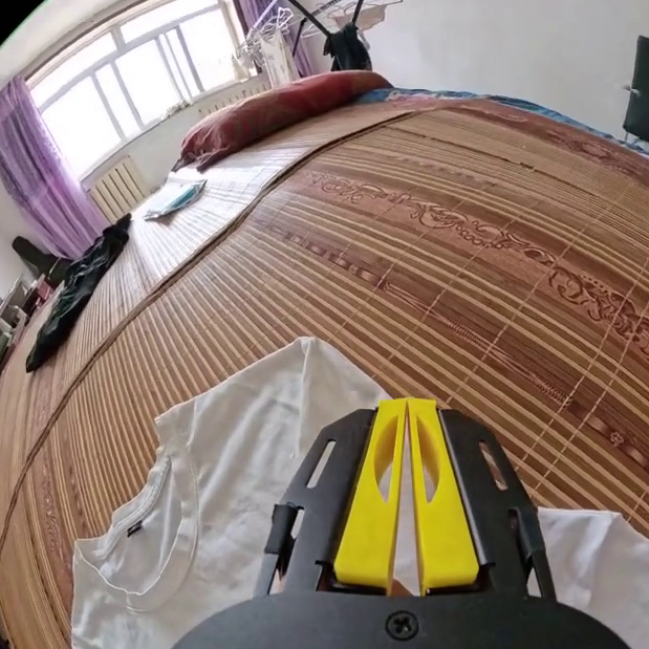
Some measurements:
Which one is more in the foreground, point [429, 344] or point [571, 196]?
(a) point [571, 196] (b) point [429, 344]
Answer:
b
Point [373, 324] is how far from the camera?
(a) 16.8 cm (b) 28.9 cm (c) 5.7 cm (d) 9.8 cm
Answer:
b
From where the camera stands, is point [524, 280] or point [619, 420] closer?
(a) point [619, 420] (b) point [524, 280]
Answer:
a
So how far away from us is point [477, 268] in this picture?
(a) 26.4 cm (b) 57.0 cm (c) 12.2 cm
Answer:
a
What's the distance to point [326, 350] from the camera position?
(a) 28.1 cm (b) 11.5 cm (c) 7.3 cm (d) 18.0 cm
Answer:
a
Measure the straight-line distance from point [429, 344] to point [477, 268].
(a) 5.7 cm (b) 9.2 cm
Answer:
b
